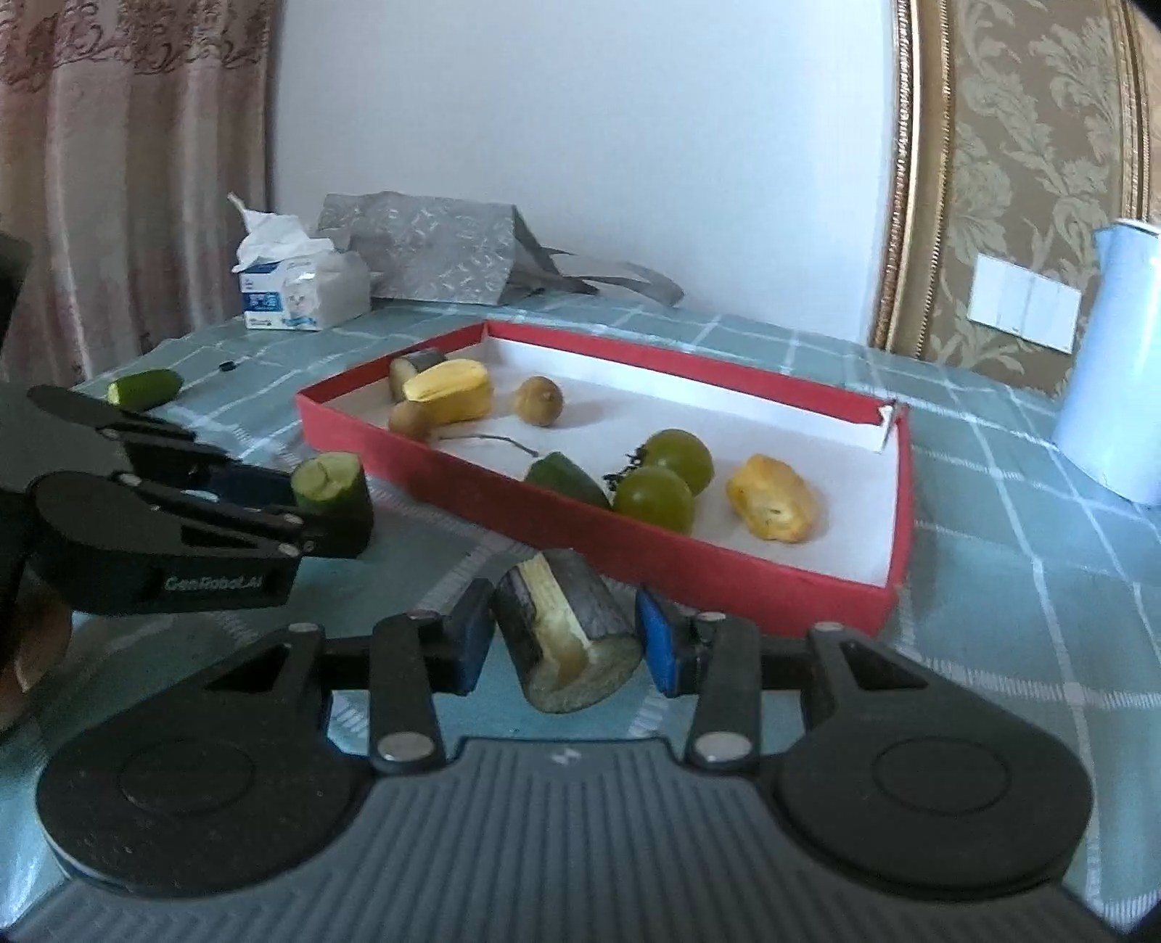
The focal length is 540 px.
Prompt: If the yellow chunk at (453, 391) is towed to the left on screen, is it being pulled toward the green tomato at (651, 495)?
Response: No.

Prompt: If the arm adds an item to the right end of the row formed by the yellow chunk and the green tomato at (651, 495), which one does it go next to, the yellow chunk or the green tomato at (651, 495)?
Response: The green tomato.

